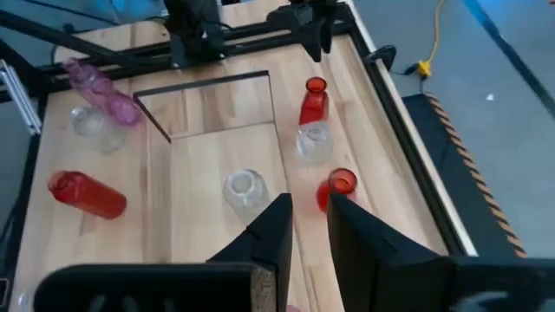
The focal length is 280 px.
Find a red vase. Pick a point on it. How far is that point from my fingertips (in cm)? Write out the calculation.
Where the fingertips would meet: at (310, 203), depth: about 10.9 cm
Red vase: at (75, 189), depth: about 41.8 cm
Ahead = object depth - fingertip depth = 41.8 - 10.9 = 30.9 cm
Right of the fingertips: about -32.0 cm
Down from the fingertips: about 3.2 cm
Total distance = sqrt(ahead^2 + right^2 + down^2) = sqrt(30.9^2 + (-32.0)^2 + 3.2^2) = 44.6 cm
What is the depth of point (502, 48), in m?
1.771
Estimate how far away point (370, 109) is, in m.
0.590
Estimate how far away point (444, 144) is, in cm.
146.5
